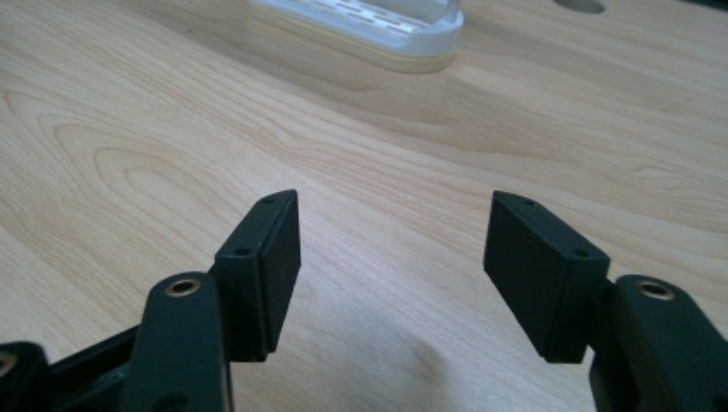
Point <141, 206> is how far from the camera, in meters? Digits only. 0.152
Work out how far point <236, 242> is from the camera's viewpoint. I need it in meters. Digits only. 0.075
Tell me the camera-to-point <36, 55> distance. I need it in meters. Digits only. 0.218
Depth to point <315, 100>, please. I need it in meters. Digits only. 0.209
